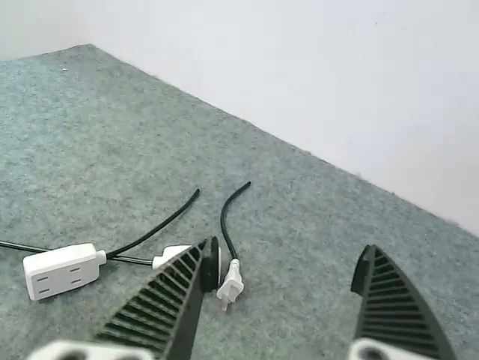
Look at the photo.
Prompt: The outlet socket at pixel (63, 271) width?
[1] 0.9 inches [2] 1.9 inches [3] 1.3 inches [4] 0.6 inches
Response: [3] 1.3 inches

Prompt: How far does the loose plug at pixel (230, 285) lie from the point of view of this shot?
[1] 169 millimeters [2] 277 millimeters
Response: [2] 277 millimeters

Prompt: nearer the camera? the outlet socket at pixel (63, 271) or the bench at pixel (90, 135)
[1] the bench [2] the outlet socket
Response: [2] the outlet socket

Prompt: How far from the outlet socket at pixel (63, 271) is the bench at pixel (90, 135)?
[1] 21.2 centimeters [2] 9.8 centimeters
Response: [1] 21.2 centimeters

